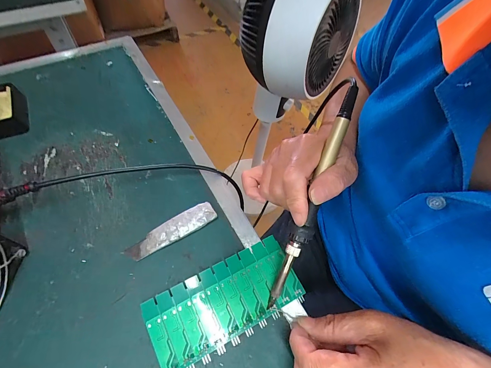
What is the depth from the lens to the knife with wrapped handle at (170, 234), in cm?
27.2
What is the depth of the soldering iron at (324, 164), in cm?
23.1
